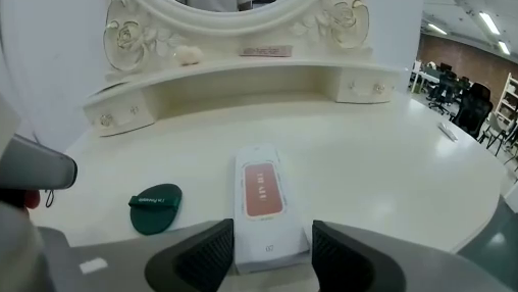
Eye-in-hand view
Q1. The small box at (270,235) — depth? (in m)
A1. 0.096 m.

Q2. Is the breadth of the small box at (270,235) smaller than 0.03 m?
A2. No.

